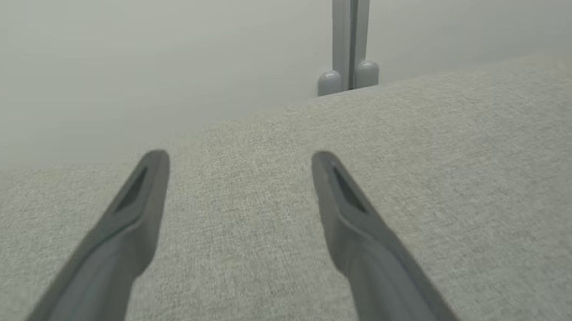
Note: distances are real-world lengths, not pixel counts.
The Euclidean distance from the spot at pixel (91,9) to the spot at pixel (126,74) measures 10.4 centimetres.
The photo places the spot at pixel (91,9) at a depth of 47.4 centimetres.
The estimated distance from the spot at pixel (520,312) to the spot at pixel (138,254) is 15.2 centimetres.
